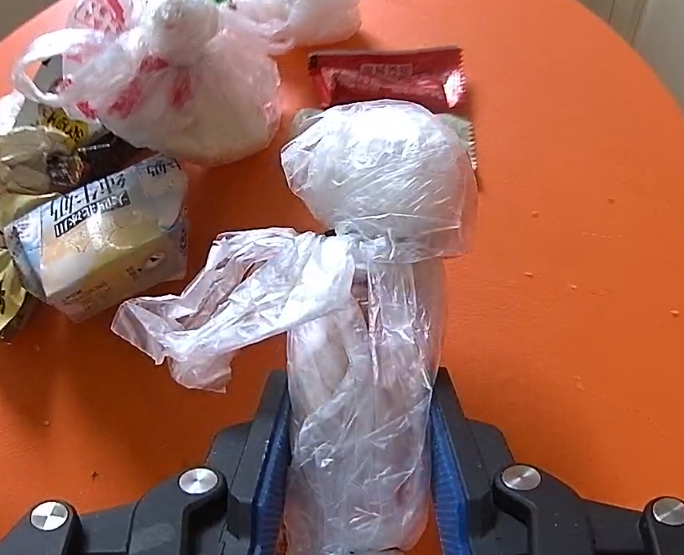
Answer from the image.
pixel (664, 33) z distance from camera:
73.0 cm
the orange counter at (570, 289) range from camera:
16.7 cm
depth to pixel (540, 398):
15.2 cm
sensor-to-pixel (281, 103) distance:
22.7 cm
pixel (633, 205) minus pixel (212, 510) depth:
10.3 cm
